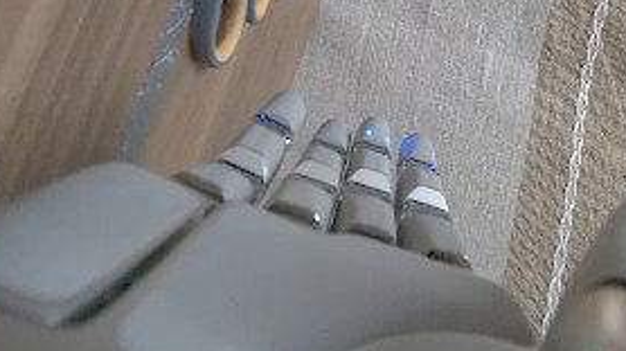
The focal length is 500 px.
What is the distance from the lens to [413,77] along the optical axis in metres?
0.494

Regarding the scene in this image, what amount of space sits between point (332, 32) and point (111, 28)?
0.323 meters

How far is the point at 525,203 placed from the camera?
1.560 ft

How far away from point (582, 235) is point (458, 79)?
194 millimetres

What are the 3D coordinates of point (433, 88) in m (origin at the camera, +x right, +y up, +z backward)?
(0.121, 0.081, -0.490)

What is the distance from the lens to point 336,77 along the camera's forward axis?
50.5cm

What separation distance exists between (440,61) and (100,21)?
35.7 cm

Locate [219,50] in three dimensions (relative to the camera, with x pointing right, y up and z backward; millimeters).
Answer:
(-48, 64, -291)

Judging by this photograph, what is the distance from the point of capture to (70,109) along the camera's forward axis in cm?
20.4

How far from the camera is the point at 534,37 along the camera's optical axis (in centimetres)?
47.4

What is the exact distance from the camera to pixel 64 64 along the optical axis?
19.2 cm

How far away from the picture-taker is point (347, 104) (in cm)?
50.3

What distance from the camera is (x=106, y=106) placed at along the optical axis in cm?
22.5

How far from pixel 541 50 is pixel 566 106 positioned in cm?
6.1

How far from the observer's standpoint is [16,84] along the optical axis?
0.177 meters

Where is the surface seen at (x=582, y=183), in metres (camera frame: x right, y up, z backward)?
(0.272, -0.010, -0.467)
